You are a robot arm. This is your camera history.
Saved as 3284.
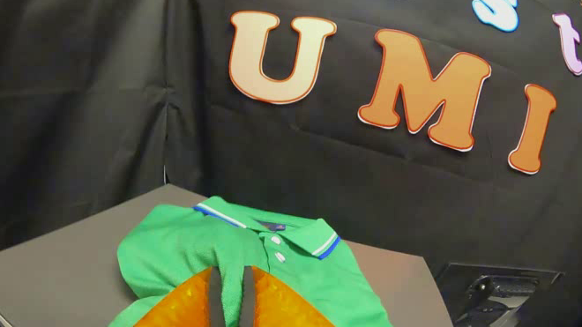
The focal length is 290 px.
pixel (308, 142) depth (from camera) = 0.911m
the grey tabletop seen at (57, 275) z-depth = 0.161m
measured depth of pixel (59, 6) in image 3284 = 0.488m
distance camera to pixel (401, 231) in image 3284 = 0.896m
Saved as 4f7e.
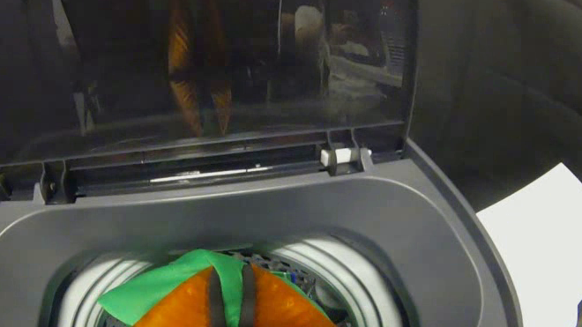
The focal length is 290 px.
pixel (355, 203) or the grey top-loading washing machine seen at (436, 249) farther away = pixel (355, 203)
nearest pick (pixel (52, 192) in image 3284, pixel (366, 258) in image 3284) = pixel (366, 258) in image 3284
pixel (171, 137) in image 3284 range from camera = 0.983m
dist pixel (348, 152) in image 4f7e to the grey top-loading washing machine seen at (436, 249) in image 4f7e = 0.112m
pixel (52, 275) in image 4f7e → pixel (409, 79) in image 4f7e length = 0.376m
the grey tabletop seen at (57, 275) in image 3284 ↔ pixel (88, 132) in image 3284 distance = 0.726m
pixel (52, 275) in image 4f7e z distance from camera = 0.172m
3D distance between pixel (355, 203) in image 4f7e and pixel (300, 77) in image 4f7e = 0.122m
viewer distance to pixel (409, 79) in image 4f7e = 0.231m
